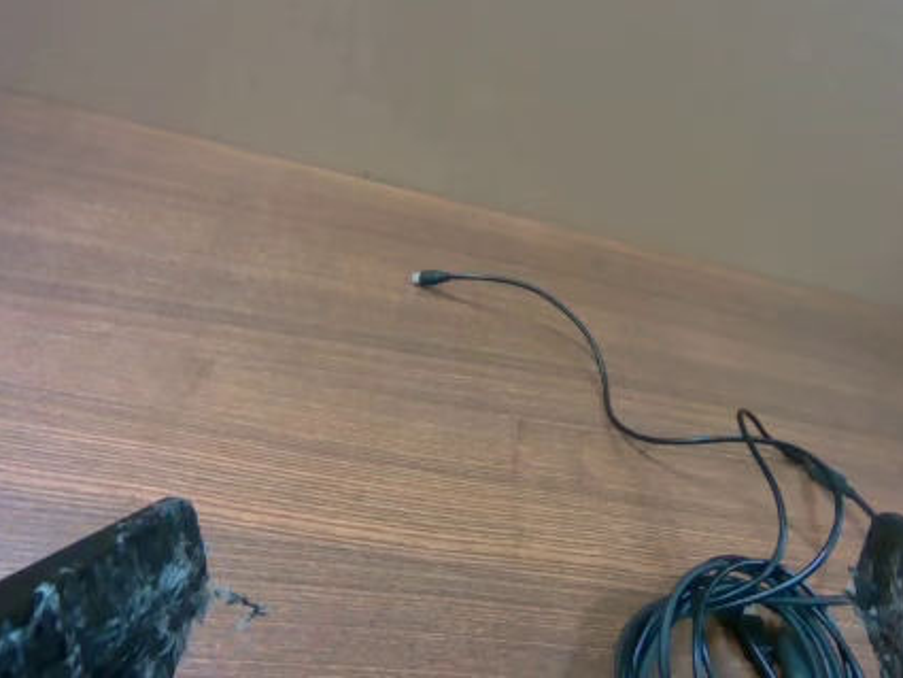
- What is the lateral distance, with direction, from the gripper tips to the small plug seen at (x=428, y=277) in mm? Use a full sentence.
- The horizontal offset in the image from the tool tip to the small plug seen at (x=428, y=277) is 79mm to the left.
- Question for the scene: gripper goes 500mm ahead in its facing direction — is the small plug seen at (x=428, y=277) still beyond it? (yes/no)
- no
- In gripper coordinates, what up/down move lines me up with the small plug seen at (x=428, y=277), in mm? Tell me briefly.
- It's 127mm down in the gripper's frame.
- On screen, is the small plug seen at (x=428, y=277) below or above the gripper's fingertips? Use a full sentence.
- The small plug seen at (x=428, y=277) appears above the gripper's fingertips in the shot.
